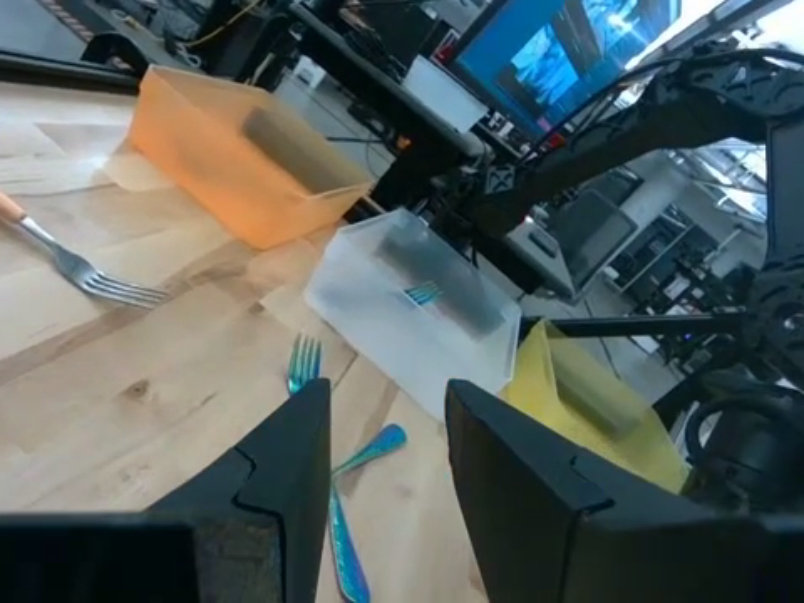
- Please indicate whether the blue fork located at column 305, row 362 is to the right or left of the gripper jaws in the image.
= left
- Answer left or right: which side of the hand is the orange tray located at column 226, row 141 on in the photo?
= left
- quick one: in the image, would the orange tray located at column 226, row 141 go down or up to get to the blue fork located at column 305, row 362?
= down
- Along the gripper's pointing axis, does a displacement of 10 centimetres leave the fingertips short of the plane level with the blue fork located at column 305, row 362? Reply YES or NO.
= YES
- Would a 69 centimetres advance along the gripper axis move the fingertips beyond the level of the orange tray located at column 226, row 141? Reply YES or NO.
= YES
